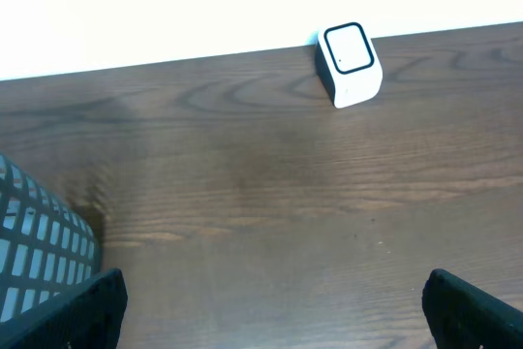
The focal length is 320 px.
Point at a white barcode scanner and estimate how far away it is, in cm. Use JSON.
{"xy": [349, 67], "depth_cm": 52.4}
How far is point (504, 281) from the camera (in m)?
0.45
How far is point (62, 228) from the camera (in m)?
0.34
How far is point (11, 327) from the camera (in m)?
0.06
